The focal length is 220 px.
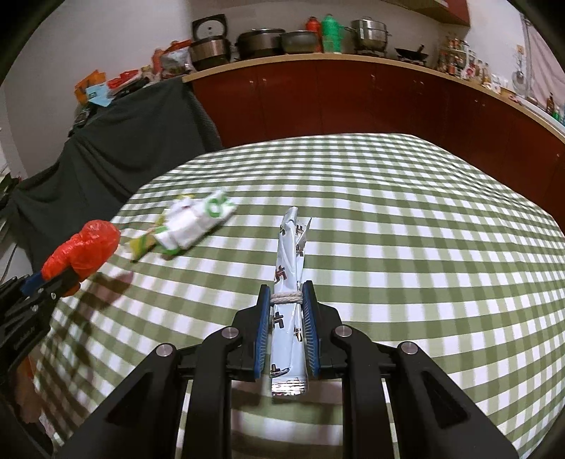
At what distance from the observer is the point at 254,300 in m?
0.155

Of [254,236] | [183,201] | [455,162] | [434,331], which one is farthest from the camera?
[455,162]

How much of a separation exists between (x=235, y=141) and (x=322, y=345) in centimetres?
129.6

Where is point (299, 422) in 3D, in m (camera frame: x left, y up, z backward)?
(-0.008, -0.106, -0.091)

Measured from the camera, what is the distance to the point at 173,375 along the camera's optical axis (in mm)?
56

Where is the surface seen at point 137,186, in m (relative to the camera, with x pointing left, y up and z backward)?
(0.955, 0.332, -1.133)

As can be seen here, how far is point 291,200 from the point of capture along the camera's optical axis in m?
0.227

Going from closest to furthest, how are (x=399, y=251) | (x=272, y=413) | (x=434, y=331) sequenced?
(x=272, y=413)
(x=434, y=331)
(x=399, y=251)

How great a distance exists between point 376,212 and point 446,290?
0.346ft

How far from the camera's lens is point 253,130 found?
3.755 feet

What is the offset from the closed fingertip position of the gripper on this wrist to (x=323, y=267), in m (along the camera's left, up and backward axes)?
(-0.029, 0.013, -0.040)

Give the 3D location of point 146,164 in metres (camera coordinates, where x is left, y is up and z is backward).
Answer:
(0.853, 0.450, -1.078)

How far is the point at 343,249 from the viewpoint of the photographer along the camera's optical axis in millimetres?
181

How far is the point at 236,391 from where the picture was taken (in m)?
0.108

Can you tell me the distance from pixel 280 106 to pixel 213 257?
1163 mm

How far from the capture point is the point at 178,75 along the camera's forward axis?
35.51 inches

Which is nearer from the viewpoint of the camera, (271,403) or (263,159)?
(271,403)

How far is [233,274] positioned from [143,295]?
9.2 cm

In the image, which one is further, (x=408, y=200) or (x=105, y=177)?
(x=105, y=177)

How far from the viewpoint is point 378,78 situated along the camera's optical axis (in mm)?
976

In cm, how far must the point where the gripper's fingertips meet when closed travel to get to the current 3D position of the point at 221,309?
5.7

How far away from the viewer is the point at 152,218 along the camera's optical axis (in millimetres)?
237

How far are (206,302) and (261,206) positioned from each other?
11.4cm

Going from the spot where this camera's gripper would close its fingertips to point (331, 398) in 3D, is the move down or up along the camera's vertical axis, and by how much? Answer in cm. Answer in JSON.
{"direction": "down", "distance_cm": 5.8}

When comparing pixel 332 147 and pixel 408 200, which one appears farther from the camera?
pixel 332 147

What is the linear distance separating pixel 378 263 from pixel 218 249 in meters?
0.142

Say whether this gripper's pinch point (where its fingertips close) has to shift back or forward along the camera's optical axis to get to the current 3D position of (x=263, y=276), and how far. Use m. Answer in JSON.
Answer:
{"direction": "forward", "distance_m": 0.040}
